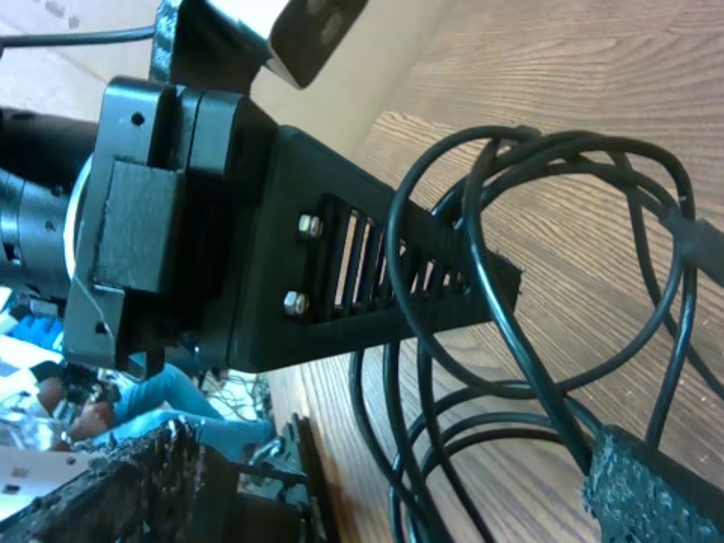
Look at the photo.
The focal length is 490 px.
Operator: Need the farther of the spot at pixel (227, 308) and the spot at pixel (397, 35) from the camera. Return JSON.
Robot: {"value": "spot at pixel (397, 35)"}
Operator: i need the depth for the spot at pixel (610, 30)
(Unit: centimeters) No need to be exact. Return JSON.
Robot: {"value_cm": 43}
Operator: Is the spot at pixel (160, 208) more than 20 centimeters from where the picture was taken? Return JSON.
Robot: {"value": false}
Operator: is the spot at pixel (266, 358) further away than 20 centimeters from cam
Return JSON.
Robot: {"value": false}
Operator: Can you tell if the spot at pixel (24, 178) is closer to the camera than the spot at pixel (652, 128)? Return JSON.
Robot: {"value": true}
